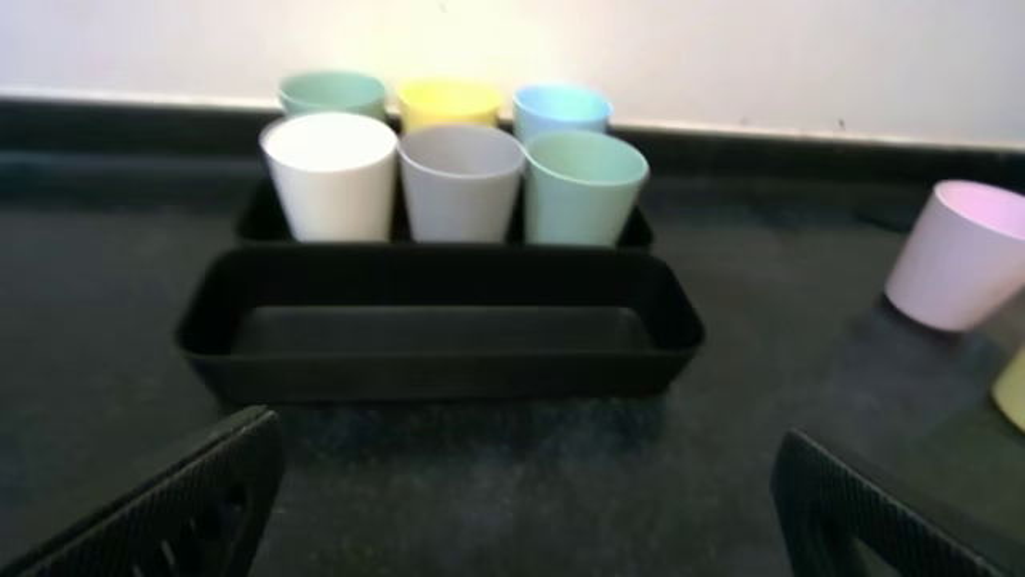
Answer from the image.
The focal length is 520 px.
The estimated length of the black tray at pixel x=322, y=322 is 26.5 centimeters.
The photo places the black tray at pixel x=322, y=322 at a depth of 31.1 centimeters.
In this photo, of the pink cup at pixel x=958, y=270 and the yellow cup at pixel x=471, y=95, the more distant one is the yellow cup.
